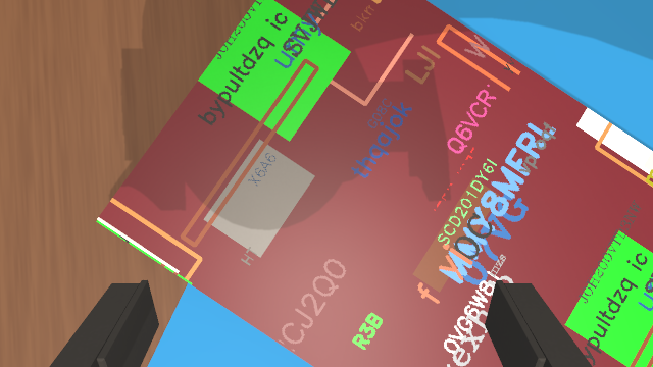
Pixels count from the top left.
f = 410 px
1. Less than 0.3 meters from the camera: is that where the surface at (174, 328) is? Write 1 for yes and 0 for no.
1
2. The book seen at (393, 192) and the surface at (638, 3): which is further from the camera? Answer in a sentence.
The surface at (638, 3) sits farther back.
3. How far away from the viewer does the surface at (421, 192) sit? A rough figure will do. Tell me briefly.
Estimated at 0.16 meters.
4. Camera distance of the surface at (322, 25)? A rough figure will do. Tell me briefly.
0.16 meters, roughly.
